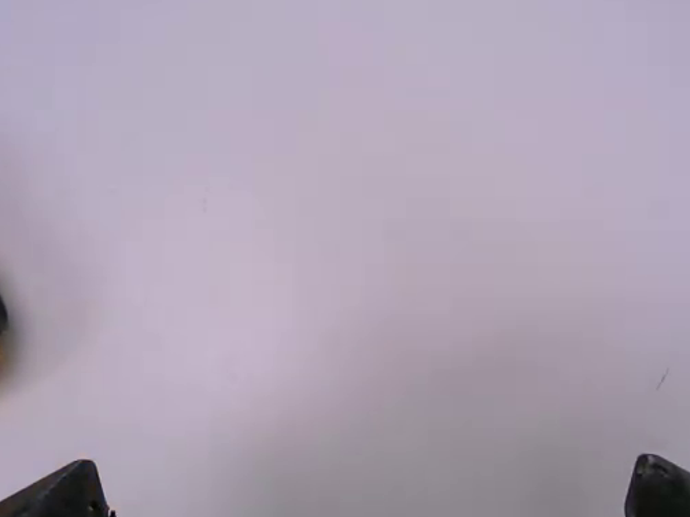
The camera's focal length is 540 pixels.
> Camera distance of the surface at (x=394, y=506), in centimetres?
~16 cm
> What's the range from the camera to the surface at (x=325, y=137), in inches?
~7 in
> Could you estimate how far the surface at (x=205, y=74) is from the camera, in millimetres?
~197 mm
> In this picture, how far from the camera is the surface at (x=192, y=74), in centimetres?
~20 cm
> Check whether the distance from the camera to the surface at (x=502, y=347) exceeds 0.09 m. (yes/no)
yes
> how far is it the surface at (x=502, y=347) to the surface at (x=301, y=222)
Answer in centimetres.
~8 cm
